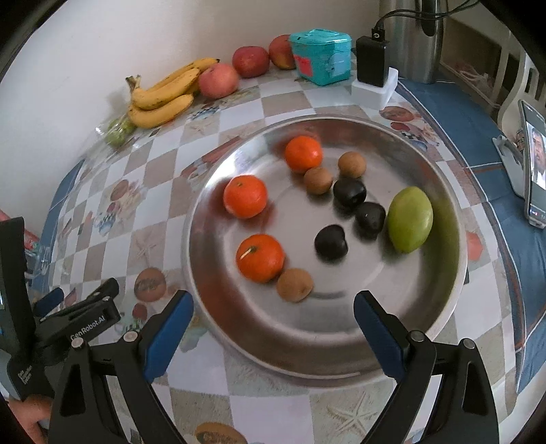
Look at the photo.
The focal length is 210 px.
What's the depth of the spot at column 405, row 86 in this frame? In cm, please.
Approximately 23.4 cm.

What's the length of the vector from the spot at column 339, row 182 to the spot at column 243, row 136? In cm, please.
Around 14.9 cm, point to point.

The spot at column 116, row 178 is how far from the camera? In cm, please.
I'd say 30.5 cm.

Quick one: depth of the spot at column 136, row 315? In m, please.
0.185 m.

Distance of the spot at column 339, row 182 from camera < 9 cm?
no

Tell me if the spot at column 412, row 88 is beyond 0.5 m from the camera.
no

